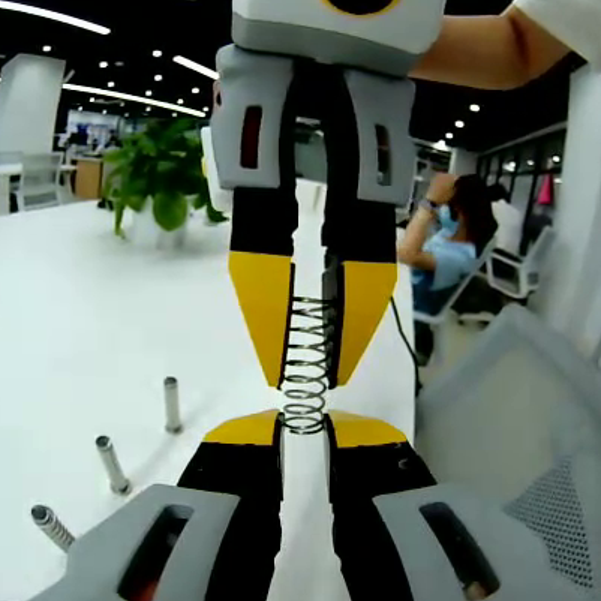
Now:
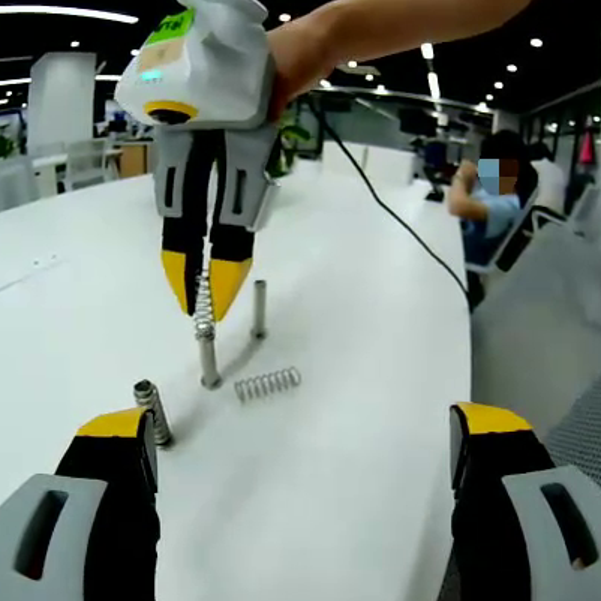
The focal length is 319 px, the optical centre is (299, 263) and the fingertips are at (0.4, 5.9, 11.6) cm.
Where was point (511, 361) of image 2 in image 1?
[458, 450]
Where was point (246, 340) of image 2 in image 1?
[162, 437]
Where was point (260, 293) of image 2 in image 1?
[171, 390]
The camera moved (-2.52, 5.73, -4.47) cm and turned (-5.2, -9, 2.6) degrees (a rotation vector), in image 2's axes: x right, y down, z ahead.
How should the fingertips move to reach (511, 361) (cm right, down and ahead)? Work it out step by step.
Match in image 1: (458, 450)
Lens distortion: too large to triangulate
Depth by eye ≈ 26.4 cm
Right of the camera ≈ 21.9 cm
Down from the camera ≈ 10.2 cm
Offset = (right, down, depth) − fingertips = (21.9, 10.2, 26.4) − (0.4, 5.9, 11.6) = (21.5, 4.3, 14.8) cm
Would closing now pinch that exact spot? no
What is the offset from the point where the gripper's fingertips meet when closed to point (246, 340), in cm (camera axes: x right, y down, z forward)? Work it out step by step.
Match in image 1: (162, 437)
Lens distortion: too large to triangulate
Depth by eye ≈ 30.6 cm
Right of the camera ≈ -5.2 cm
Down from the camera ≈ 7.7 cm
Offset = (right, down, depth) − fingertips = (-5.2, 7.7, 30.6) − (0.4, 5.9, 11.6) = (-5.6, 1.8, 19.0) cm
Would closing now pinch that exact spot? no
